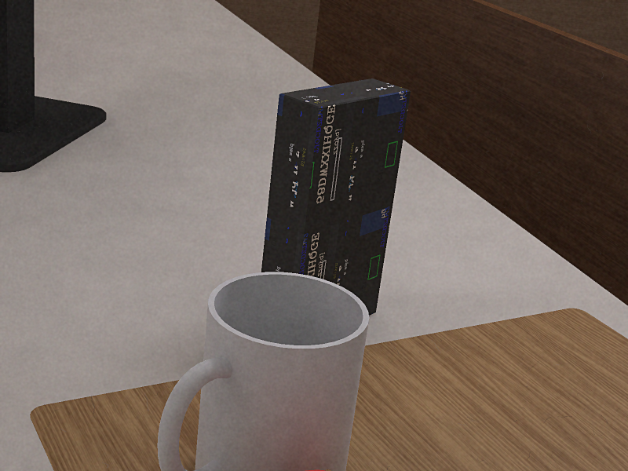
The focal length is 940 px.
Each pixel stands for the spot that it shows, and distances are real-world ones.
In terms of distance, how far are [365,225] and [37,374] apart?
0.24 m

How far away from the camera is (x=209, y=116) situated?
1115 mm

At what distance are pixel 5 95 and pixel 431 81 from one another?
0.78m

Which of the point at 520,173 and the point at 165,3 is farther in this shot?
the point at 165,3

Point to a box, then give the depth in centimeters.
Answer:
(335, 183), 60.4 centimeters

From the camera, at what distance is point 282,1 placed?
395.4 cm

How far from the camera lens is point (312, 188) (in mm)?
587

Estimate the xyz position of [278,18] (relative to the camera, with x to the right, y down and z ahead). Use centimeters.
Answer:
(-15.1, -92.0, 398.2)

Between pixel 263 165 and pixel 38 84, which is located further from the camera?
pixel 38 84

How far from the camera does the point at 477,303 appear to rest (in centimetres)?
73.3

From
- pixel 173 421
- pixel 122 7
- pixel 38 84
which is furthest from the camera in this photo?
pixel 122 7

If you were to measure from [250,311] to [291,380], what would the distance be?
0.07 metres

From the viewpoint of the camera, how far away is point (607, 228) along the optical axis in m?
1.13

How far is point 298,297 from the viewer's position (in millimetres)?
501

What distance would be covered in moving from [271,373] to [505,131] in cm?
97.0

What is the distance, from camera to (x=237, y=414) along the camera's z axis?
1.465 ft

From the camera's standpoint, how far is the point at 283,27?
3995 millimetres

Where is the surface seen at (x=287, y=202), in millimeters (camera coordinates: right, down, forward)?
(-17, -21, 601)
